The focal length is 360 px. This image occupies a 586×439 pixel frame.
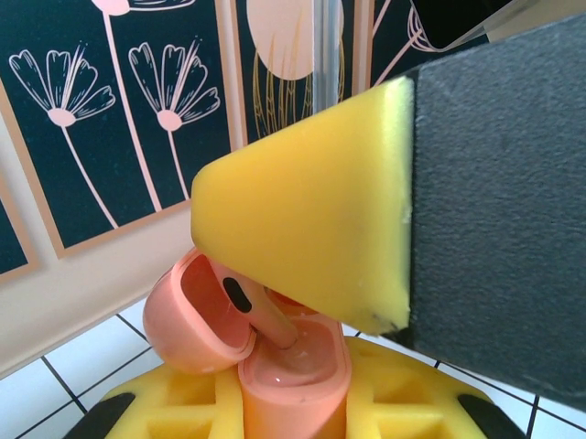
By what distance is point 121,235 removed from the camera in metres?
0.539

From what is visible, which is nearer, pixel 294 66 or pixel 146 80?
pixel 146 80

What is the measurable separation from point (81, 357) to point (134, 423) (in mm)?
488

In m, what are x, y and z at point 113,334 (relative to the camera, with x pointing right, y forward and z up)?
(-0.242, 0.491, -0.154)

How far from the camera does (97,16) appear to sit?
43.8cm

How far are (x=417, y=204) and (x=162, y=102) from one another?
55.8 cm

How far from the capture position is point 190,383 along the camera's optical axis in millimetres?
67

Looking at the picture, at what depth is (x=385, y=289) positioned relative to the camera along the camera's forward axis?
45 millimetres

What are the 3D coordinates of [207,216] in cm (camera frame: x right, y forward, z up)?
(-1.4, 6.0, 0.1)

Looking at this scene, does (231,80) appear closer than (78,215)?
No

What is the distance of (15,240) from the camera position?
0.434m

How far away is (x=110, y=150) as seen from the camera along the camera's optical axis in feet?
1.619

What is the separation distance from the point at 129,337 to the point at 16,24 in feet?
1.274

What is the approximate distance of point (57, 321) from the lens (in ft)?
1.628

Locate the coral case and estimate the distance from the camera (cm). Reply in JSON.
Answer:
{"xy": [295, 370], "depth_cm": 6.7}

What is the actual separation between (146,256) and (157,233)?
0.131 ft

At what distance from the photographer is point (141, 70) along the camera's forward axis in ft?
1.630

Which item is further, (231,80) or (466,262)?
(231,80)
